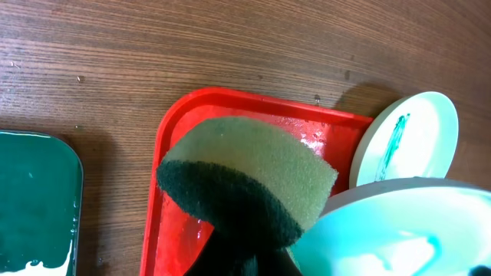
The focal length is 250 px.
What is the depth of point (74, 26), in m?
0.17
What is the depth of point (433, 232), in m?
0.18
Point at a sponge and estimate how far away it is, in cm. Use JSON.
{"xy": [242, 176], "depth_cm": 6.3}
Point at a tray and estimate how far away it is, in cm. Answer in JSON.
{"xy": [330, 129], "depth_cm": 28.3}
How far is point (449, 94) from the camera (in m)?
0.38
